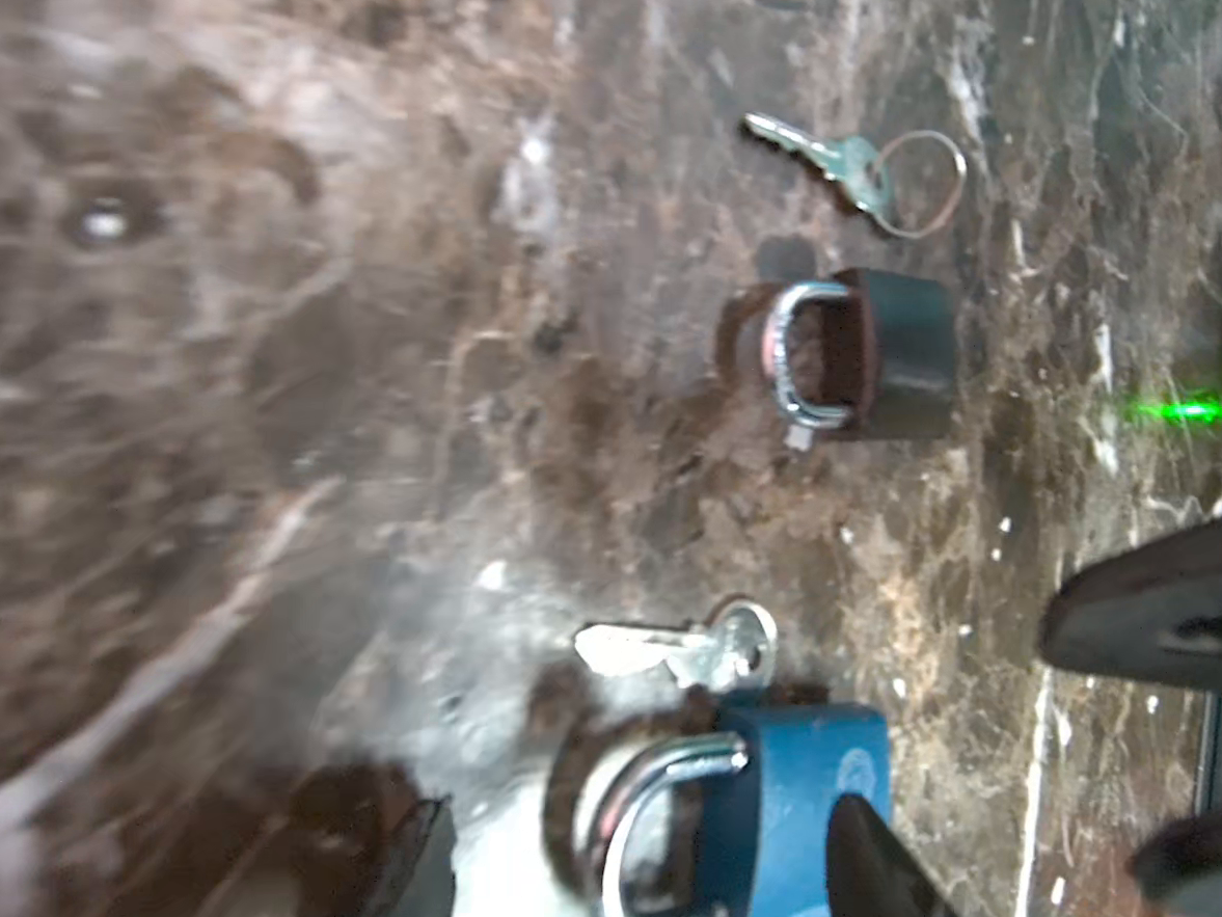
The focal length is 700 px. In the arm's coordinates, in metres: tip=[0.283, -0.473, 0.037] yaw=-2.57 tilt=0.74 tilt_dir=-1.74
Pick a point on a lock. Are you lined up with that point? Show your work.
Lock: pixel (782, 760)
Where the gripper would land if it went straight down: (564, 787)
Gap right in the picture ≈ 0.035 m
Gap up in the picture ≈ 0.001 m
Picture right, in the arm's axes = (cos(yaw), sin(yaw)) = (cos(-2.57), sin(-2.57)) = (-0.841, -0.541)
Picture up, in the arm's axes = (-sin(yaw), cos(yaw)) = (0.541, -0.841)
Move = gap right · picture right + gap up · picture up = 0.035 · (-0.841, -0.541) + 0.001 · (0.541, -0.841) = (-0.029, -0.020) m
New position = tip + move = (0.283, -0.473) + (-0.029, -0.020) = (0.254, -0.493) m
Length of the move = √((-0.029)² + (-0.020)²) = 0.035 m
Lined up (within 0.02 m)? 0.035 ≥ 0.02, so no
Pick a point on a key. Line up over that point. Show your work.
Key: pixel (720, 656)
Where the gripper would land if it went straight down: (564, 787)
Gap right in the picture ≈ 0.032 m
Gap up in the picture ≈ 0.015 m
Picture right, in the arm's axes = (cos(yaw), sin(yaw)) = (cos(-2.57), sin(-2.57)) = (-0.841, -0.541)
Picture up, in the arm's axes = (-sin(yaw), cos(yaw)) = (0.541, -0.841)
Move = gap right · picture right + gap up · picture up = 0.032 · (-0.841, -0.541) + 0.015 · (0.541, -0.841) = (-0.019, -0.030) m
New position = tip + move = (0.283, -0.473) + (-0.019, -0.030) = (0.264, -0.503) m
Length of the move = √((-0.019)² + (-0.030)²) = 0.036 m
Lined up before the move (within 0.02 m)? 0.036 ≥ 0.02, so no
